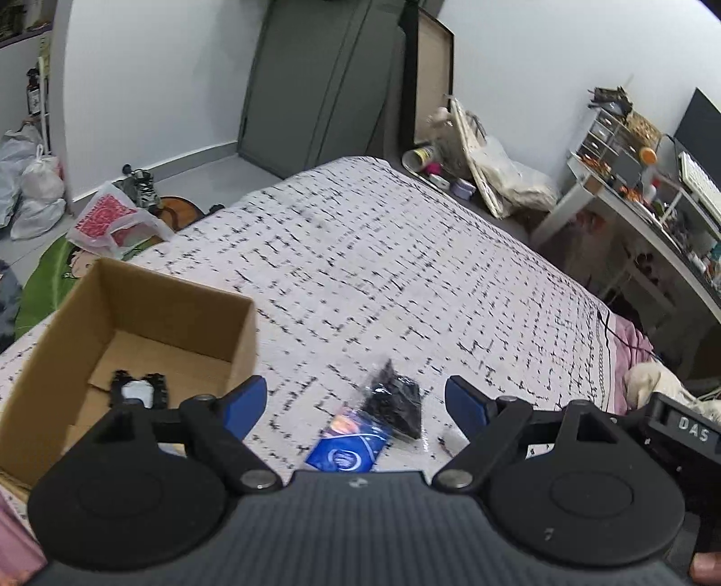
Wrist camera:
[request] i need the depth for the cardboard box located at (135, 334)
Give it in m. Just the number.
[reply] 0.271
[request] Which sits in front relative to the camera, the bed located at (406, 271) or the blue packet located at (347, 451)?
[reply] blue packet
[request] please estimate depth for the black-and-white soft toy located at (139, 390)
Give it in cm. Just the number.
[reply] 22.0
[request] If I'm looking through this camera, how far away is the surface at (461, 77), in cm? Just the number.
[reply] 90.9
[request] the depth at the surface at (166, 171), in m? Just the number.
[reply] 1.197
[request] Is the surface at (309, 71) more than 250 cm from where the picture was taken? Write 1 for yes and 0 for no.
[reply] 0
